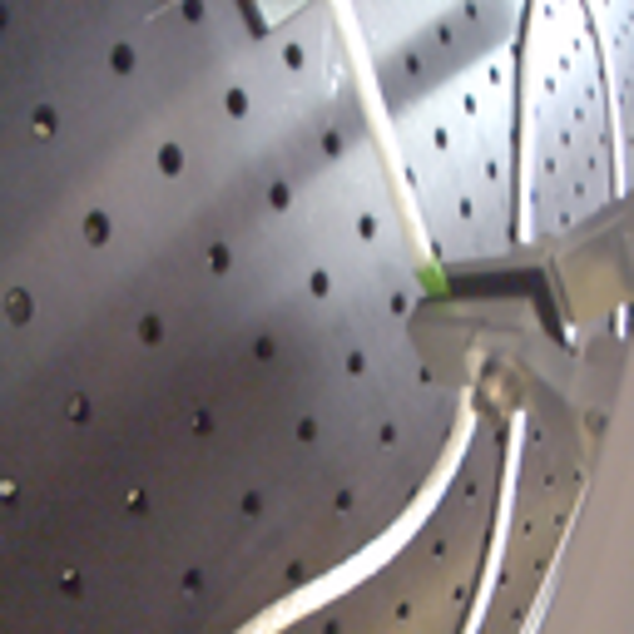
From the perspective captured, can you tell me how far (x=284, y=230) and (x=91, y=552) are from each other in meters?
0.090

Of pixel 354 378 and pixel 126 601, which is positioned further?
pixel 354 378

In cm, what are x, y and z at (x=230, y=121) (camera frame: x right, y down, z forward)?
(-2.7, -4.4, 14.6)

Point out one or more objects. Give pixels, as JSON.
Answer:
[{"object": "cable", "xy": [378, 136]}]

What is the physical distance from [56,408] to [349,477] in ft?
0.320

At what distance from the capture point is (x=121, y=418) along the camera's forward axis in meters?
0.130

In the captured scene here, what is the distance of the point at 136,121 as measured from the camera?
0.129m

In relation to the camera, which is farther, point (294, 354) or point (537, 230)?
point (537, 230)

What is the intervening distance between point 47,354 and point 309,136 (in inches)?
3.67

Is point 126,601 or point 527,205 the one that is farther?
point 527,205

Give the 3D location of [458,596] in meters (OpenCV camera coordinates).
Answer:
(0.062, 0.094, 0.219)

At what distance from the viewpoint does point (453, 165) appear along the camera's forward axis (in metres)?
0.202

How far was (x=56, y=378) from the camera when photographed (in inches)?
4.72

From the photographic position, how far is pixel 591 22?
28.5 cm

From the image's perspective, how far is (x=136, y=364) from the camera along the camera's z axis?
13.2 cm

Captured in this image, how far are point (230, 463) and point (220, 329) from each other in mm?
30

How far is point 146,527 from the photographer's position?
134 mm

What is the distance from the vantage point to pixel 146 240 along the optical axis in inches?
5.23
